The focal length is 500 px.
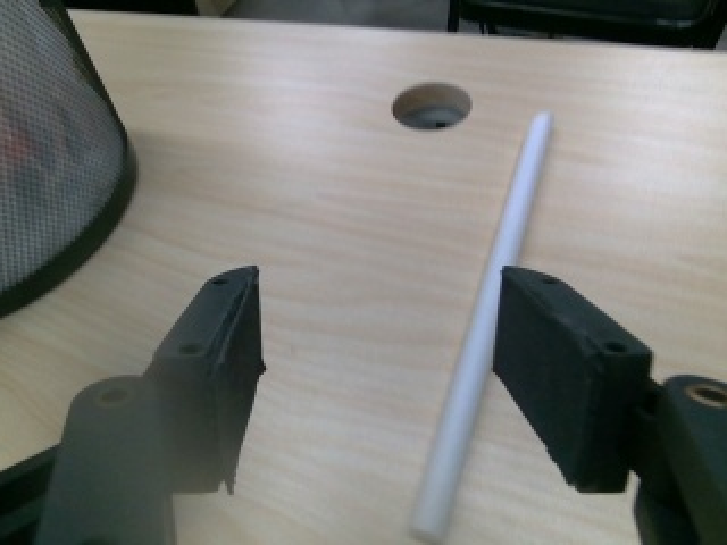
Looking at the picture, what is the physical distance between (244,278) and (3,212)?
0.688 ft

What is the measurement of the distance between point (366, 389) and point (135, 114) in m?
0.279

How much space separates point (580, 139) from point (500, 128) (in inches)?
1.73

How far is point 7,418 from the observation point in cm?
22.0

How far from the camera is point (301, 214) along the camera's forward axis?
0.274m

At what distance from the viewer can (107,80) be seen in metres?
0.388

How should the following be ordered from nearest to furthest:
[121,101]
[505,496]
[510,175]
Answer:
1. [505,496]
2. [510,175]
3. [121,101]

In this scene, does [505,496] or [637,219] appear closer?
[505,496]

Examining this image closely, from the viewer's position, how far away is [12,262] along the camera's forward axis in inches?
9.57

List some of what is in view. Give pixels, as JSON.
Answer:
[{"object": "white rod", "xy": [485, 330]}]

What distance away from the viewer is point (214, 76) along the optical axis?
0.372 meters

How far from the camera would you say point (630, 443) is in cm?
7.4

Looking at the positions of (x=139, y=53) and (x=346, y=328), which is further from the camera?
(x=139, y=53)

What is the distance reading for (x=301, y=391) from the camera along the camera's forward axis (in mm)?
212

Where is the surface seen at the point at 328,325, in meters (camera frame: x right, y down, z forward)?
(-0.017, 0.025, 0.230)

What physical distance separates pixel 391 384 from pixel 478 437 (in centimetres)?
4.0

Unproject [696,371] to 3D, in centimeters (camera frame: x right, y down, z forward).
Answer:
(13.0, 3.9, 20.0)

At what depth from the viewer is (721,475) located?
55mm
